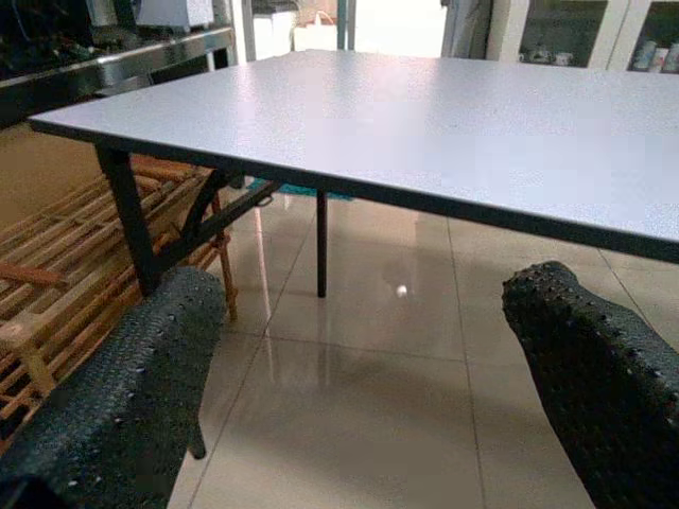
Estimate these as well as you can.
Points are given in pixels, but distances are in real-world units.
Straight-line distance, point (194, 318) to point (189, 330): 4 millimeters.
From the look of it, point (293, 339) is 1096 millimeters from the camera.
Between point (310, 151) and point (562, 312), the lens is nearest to point (562, 312).
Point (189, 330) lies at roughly 81 millimeters from the camera.
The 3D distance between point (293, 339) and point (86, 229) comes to 546 millimeters.
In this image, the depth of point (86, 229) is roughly 752 millimeters.
